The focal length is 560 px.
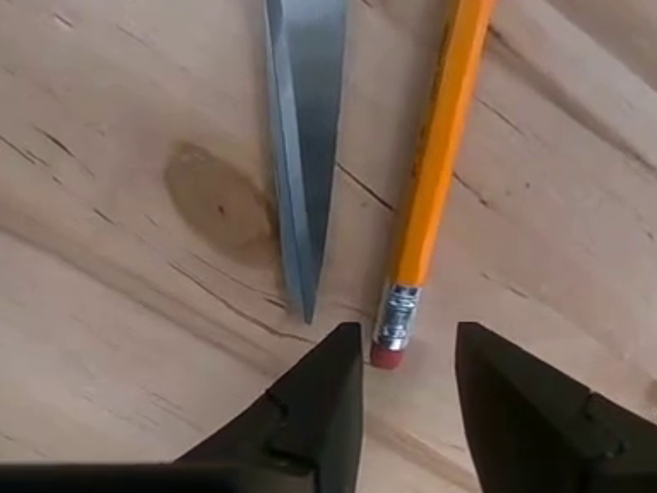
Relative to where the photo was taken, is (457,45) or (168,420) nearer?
(457,45)

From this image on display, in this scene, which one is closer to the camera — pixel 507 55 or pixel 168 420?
pixel 507 55

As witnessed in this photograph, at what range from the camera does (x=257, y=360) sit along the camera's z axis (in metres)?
0.122

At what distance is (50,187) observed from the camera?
0.113 meters

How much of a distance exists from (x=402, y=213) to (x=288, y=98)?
30mm

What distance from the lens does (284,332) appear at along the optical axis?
0.391 ft

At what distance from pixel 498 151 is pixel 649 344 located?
0.054 metres

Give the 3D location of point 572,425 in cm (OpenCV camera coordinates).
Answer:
(2.9, 2.1, 6.3)

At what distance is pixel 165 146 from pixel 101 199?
0.017 m

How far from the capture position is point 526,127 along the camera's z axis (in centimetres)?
10.0

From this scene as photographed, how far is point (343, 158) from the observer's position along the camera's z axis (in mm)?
105

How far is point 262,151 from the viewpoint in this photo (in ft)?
0.349

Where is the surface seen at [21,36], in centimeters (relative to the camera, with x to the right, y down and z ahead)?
(-5.5, -3.8, 10.3)

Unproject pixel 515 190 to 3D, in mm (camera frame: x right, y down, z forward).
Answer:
(36, -11, 104)

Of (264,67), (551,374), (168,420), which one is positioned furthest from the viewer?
(168,420)

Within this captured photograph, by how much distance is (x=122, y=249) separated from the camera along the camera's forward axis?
11.6 cm

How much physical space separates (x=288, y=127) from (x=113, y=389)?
0.072 meters

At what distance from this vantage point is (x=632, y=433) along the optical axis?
6.1 cm

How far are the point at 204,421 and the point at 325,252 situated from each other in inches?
1.99

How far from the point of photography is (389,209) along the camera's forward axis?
10.8cm

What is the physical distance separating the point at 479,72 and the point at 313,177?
0.036m

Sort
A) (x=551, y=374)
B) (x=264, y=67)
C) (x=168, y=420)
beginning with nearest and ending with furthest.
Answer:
(x=551, y=374), (x=264, y=67), (x=168, y=420)

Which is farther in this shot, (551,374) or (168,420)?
(168,420)
